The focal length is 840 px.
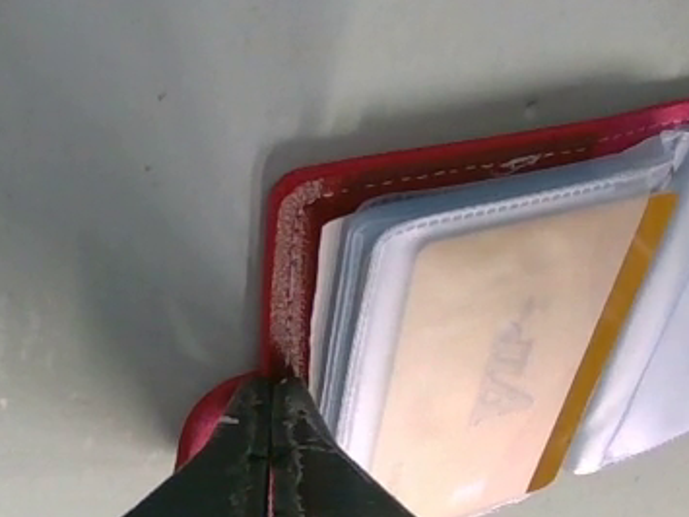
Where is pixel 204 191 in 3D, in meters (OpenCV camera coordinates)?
(-0.020, -0.010, 0.119)

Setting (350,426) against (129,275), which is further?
(350,426)

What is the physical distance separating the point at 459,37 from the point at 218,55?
38 millimetres

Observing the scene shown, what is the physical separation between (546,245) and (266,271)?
48 millimetres

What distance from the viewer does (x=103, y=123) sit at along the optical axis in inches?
4.14

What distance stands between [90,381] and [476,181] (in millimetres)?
70

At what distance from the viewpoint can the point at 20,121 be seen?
0.327 feet

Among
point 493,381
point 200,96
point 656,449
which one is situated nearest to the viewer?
point 200,96

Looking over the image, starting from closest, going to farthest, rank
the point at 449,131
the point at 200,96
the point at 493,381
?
the point at 200,96
the point at 449,131
the point at 493,381

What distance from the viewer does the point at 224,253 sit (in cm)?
12.8

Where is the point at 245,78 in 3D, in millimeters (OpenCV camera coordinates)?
(-13, -24, 111)

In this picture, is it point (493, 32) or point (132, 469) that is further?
point (132, 469)

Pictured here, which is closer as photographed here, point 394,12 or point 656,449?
point 394,12

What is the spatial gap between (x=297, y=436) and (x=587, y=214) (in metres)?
0.067

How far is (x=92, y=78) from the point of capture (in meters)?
0.101

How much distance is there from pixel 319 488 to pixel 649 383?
0.406ft

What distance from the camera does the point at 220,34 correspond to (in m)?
0.106

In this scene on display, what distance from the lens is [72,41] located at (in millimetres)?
97

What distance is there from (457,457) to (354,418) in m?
0.034

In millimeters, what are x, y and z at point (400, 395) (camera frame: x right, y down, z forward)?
(10, 25, 152)

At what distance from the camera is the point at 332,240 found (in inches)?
5.17

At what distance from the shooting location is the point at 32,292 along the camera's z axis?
115 mm

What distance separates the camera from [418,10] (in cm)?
11.8
